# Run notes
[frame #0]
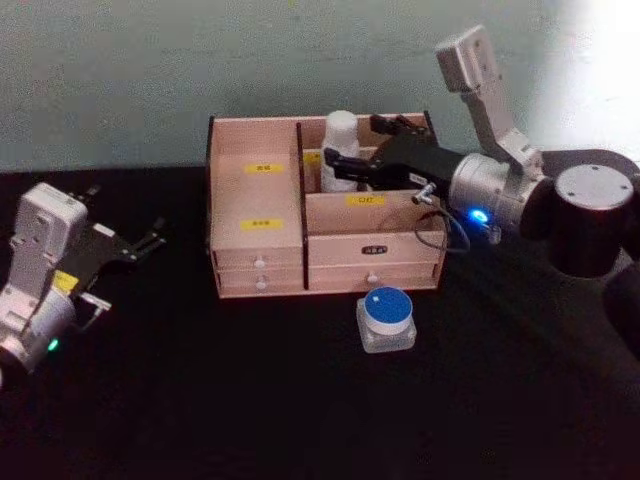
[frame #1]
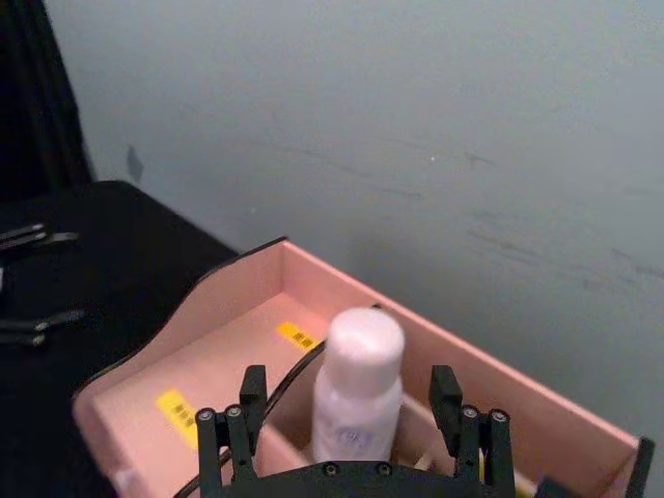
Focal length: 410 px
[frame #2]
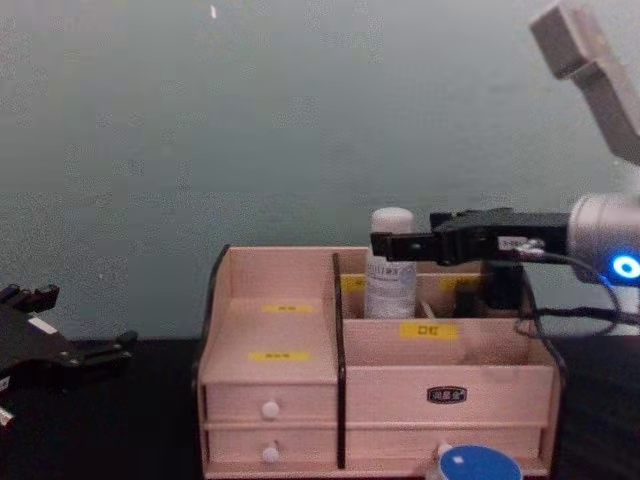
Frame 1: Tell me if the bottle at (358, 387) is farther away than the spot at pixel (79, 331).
no
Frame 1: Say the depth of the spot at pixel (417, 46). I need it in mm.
The camera sees the spot at pixel (417, 46) at a depth of 303 millimetres.
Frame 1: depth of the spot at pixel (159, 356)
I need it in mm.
The distance between the lens and the spot at pixel (159, 356) is 300 millimetres.
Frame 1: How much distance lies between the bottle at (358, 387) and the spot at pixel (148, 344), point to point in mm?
The segment joining the bottle at (358, 387) and the spot at pixel (148, 344) has a length of 179 millimetres.
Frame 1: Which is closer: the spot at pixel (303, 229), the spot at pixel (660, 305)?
From the camera's viewpoint, the closer of the spot at pixel (303, 229) and the spot at pixel (660, 305) is the spot at pixel (660, 305).
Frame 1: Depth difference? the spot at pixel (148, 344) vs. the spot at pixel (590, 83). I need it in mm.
Compared with the spot at pixel (590, 83), the spot at pixel (148, 344) is farther from the lens by 49 millimetres.
